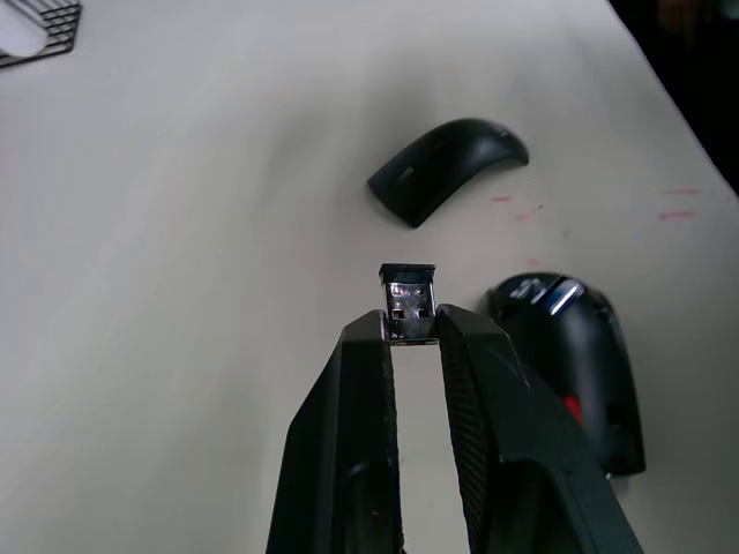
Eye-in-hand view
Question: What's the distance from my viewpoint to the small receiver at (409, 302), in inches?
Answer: Around 4.0 in.

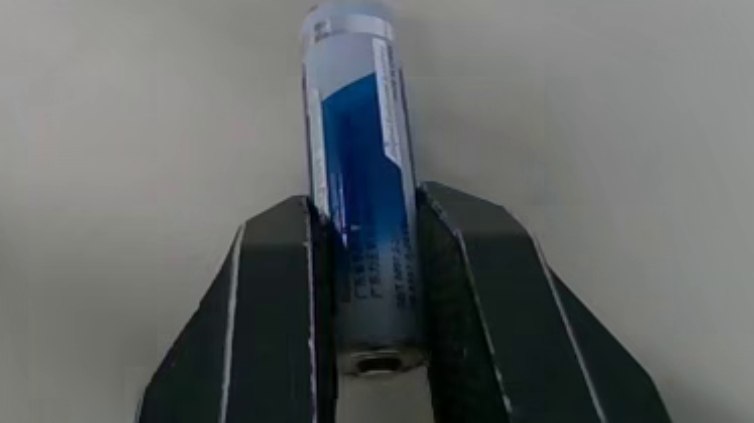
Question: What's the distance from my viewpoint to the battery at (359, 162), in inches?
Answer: Around 3.7 in.

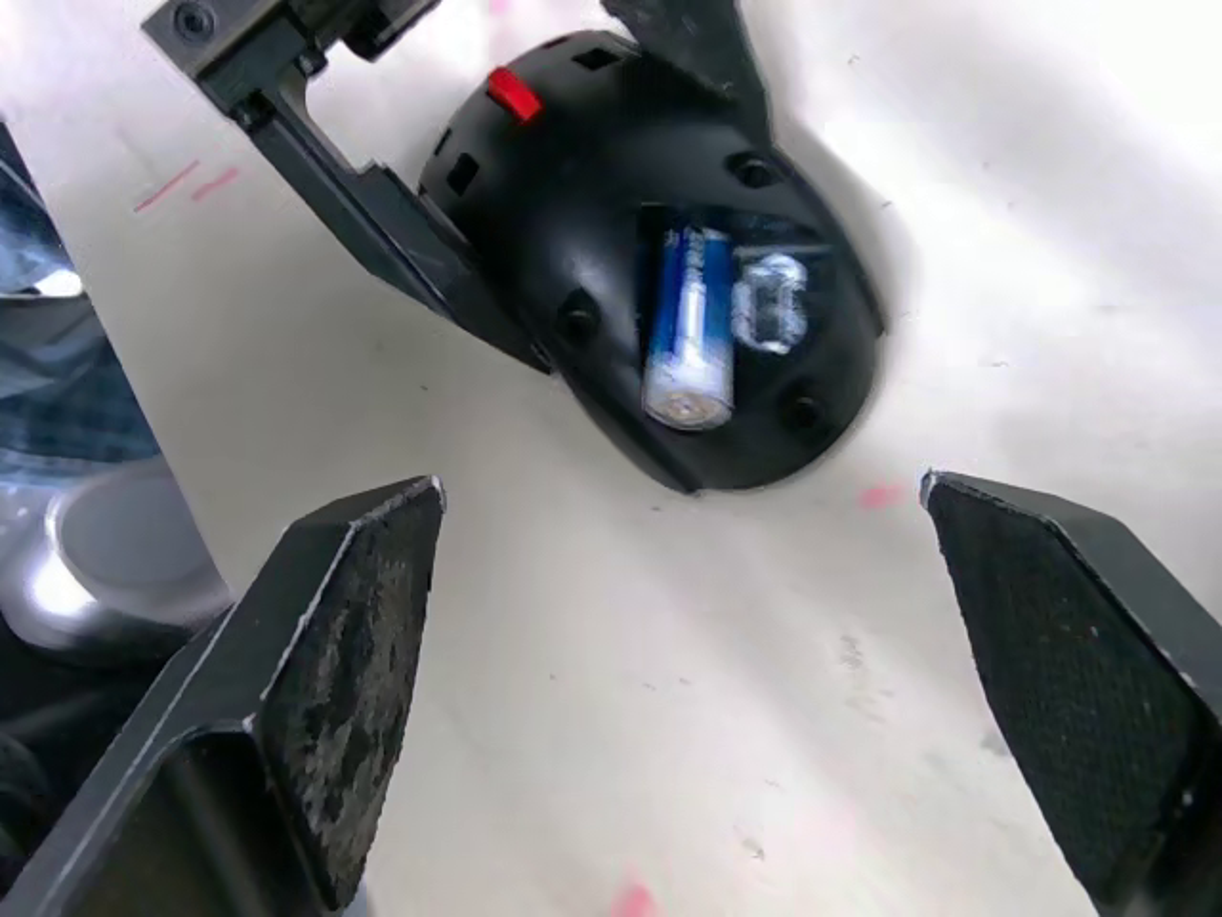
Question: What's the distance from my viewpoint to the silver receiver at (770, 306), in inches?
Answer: Around 5.3 in.

